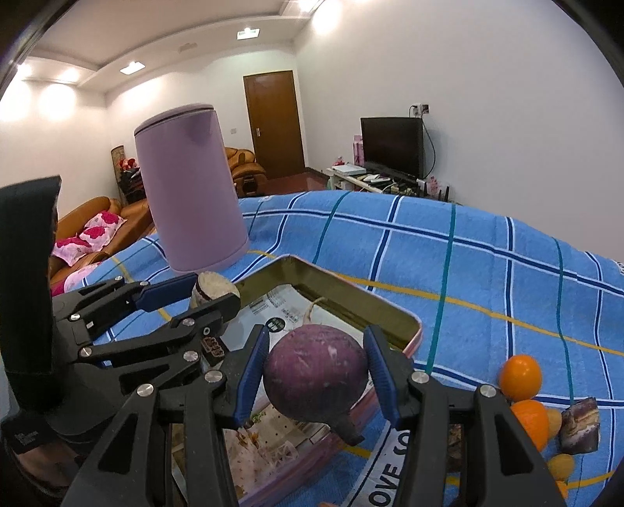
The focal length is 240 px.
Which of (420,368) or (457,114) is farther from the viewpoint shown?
(457,114)

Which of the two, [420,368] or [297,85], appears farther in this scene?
[297,85]

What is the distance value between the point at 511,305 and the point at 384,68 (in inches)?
84.77

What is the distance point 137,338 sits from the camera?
0.090 meters

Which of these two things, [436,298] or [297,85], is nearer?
[436,298]

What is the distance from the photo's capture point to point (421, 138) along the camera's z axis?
51.42 inches

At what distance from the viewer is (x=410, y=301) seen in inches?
8.62

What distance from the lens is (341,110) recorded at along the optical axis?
7.701 feet

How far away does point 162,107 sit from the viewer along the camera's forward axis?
8.987 ft

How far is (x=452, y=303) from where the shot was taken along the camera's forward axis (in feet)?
0.671

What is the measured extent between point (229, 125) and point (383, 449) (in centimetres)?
437.0

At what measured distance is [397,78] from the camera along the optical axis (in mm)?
1355

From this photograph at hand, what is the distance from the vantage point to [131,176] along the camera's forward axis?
272.1cm

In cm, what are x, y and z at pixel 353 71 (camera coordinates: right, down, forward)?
(39.8, -202.7, 181.3)

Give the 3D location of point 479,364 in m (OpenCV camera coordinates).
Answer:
(0.135, 0.079, 0.151)

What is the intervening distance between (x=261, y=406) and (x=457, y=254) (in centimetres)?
24.2

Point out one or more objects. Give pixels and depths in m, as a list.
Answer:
- round purple turnip [316,374]: 0.087 m
- sugarcane [212,290]: 0.155 m
- tray [393,316]: 0.167 m

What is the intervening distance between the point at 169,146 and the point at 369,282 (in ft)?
0.916
